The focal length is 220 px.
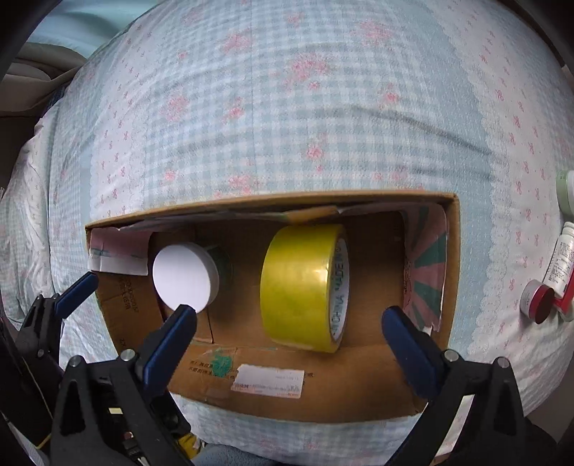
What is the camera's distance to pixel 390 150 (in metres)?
0.177

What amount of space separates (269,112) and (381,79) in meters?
0.125

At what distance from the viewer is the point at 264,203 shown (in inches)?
4.57

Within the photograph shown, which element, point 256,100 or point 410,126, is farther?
point 256,100

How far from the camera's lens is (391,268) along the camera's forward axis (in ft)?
0.629

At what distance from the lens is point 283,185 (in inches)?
8.11

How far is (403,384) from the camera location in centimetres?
14.3

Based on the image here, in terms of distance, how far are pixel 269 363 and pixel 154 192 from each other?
0.245 m

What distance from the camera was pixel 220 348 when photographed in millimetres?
226

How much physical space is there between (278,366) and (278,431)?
0.190 meters

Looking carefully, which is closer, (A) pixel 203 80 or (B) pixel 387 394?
(B) pixel 387 394

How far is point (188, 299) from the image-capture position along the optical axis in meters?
0.187

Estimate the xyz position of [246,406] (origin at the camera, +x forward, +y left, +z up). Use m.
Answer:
(0.149, 0.035, -0.138)

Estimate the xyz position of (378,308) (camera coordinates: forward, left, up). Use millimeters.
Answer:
(199, -91, -63)

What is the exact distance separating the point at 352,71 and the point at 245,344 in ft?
1.084

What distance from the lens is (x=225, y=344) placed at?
244mm

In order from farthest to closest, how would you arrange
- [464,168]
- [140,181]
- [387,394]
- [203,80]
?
1. [140,181]
2. [203,80]
3. [464,168]
4. [387,394]
